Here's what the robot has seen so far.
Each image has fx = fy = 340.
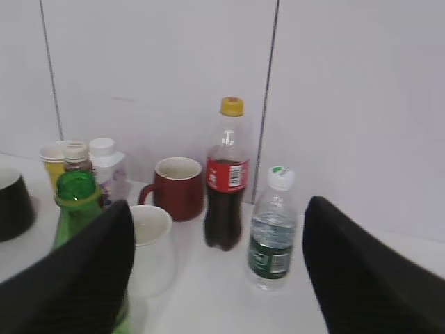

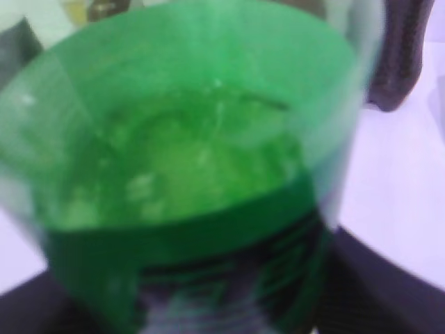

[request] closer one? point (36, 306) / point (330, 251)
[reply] That would be point (36, 306).
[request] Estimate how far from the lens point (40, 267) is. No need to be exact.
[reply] Somewhere near 0.18 metres.
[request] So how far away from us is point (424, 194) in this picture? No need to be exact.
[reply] The depth is 0.18 metres.
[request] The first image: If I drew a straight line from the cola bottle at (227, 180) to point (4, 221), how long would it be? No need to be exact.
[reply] roughly 0.31 metres
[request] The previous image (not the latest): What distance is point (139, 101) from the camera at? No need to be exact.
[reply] About 0.57 metres.
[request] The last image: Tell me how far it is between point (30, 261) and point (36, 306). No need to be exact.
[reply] Best guess: 0.14 metres.
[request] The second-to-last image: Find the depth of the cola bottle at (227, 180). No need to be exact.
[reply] Roughly 0.43 metres.
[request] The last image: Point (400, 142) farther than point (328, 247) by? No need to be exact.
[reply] 0.13 metres more distance.
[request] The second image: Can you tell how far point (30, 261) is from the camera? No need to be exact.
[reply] Looks like 0.18 metres.
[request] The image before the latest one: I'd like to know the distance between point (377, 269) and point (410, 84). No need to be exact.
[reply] The distance is about 0.43 metres.
